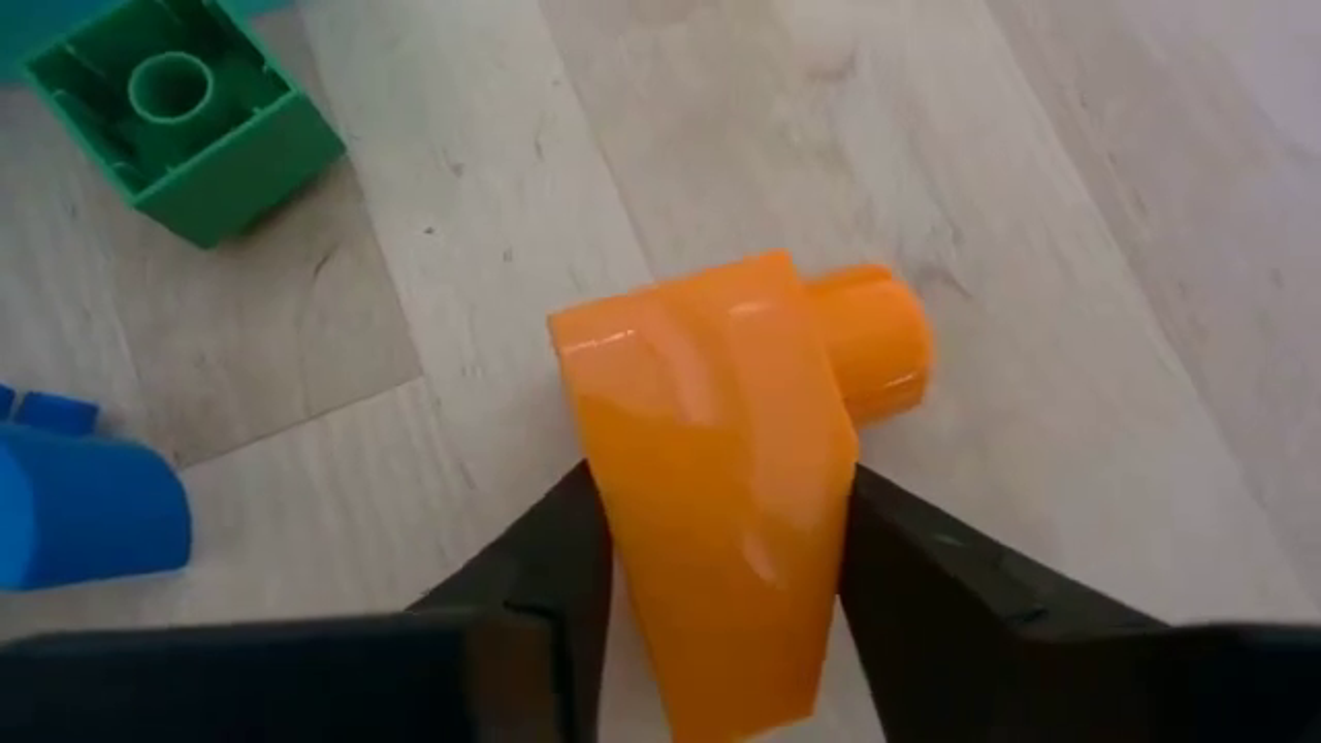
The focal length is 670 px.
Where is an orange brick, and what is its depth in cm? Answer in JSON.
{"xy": [711, 514], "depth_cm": 8.9}
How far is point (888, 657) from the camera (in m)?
0.083
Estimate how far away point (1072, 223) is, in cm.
13.5
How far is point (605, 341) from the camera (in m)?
0.091
